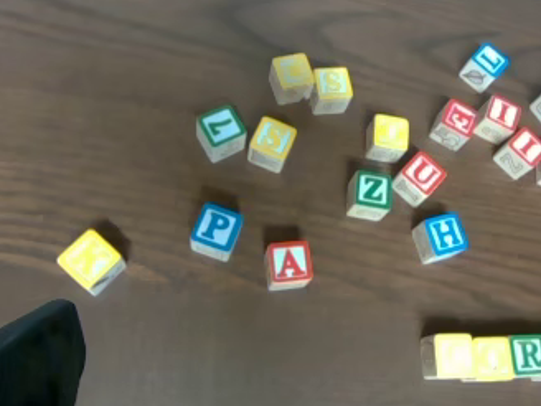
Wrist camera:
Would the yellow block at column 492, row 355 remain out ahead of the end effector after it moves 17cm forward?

yes

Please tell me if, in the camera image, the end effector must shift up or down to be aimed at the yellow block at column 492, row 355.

Should be down.

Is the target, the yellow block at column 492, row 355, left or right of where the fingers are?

Going by the photo, right.

